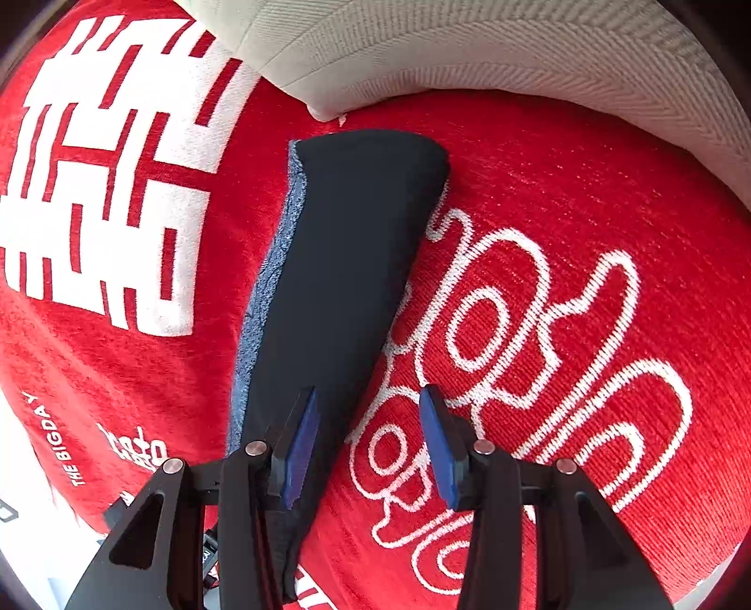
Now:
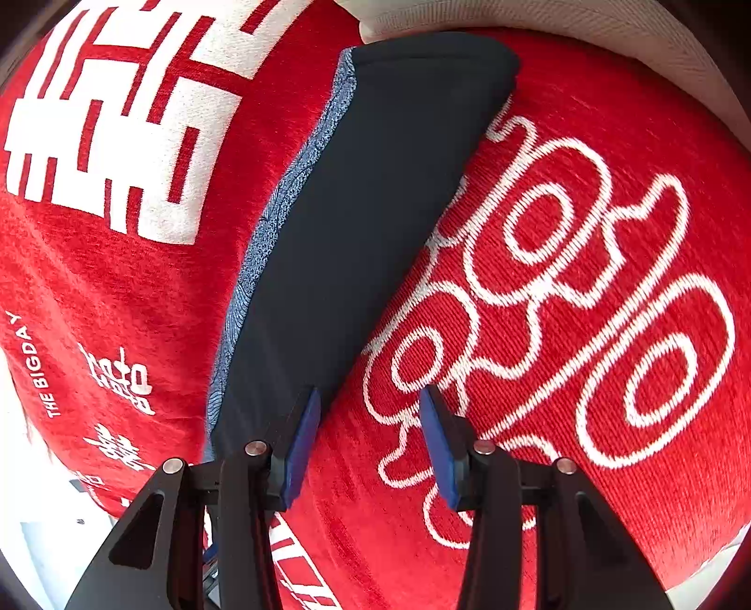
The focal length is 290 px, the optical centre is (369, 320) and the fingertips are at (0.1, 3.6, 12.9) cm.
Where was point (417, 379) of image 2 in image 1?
[389, 466]
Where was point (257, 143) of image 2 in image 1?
[232, 235]
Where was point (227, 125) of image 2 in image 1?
[202, 221]
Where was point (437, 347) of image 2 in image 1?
[401, 441]
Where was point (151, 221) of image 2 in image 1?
[149, 318]
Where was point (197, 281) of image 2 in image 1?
[200, 366]
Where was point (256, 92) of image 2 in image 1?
[222, 185]
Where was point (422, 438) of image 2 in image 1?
[401, 511]
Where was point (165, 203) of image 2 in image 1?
[158, 301]
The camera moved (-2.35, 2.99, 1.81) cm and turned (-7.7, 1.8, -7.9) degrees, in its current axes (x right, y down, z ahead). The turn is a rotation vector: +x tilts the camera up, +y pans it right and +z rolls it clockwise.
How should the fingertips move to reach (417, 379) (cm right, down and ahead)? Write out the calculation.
Match in image 1: (389, 466)
Lens distortion: small
Corrected for the turn = (389, 466) rotated by (7.7, -1.8, 7.9) degrees = (363, 421)
Shift in x = 363 − 417 = -54 px
Pixels from centre = 363 − 369 = -6 px
Depth = (focal length × move right − pixels from centre × move ahead) / shift = (290 × (-2.35) − (-6) × 1.81) / (-54) = (-681.5 − (-10.86)) / (-54) = -670.64 / (-54) = 12.4 cm
Right of the camera = (x − centre x) × depth / focal length = (417 − 369) × 12.4 / 290 = 2.1 cm
Down from the camera = (y − centre y) × depth / focal length = (379 − 320) × 12.4 / 290 = 2.5 cm
Offset = (right, down, depth) − fingertips = (2.1, 2.5, 12.4) − (0.1, 3.6, 12.9) = (2.0, -1.1, -0.5) cm
Would closing now pinch that exact spot? maybe
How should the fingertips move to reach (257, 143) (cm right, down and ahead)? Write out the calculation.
Match in image 1: (232, 235)
Lens distortion: too large to triangulate
Depth by eye ≈ 22.3 cm
Right of the camera ≈ -10.6 cm
Down from the camera ≈ -16.9 cm
Offset = (right, down, depth) − fingertips = (-10.6, -16.9, 22.3) − (0.1, 3.6, 12.9) = (-10.7, -20.5, 9.4) cm
Would closing now pinch that exact spot? no
